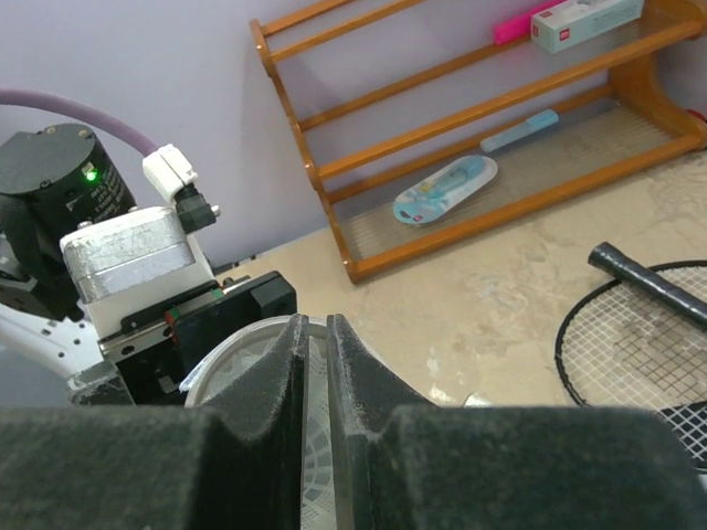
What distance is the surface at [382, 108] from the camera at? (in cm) 67.6
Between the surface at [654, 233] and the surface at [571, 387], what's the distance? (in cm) 24.2
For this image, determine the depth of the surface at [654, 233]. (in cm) 58.5
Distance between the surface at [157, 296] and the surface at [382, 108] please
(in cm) 53.1
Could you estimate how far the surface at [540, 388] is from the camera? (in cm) 49.7
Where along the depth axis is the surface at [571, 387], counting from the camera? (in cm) 46.8
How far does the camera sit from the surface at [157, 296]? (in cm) 21.7
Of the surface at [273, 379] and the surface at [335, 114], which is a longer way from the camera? surface at [335, 114]
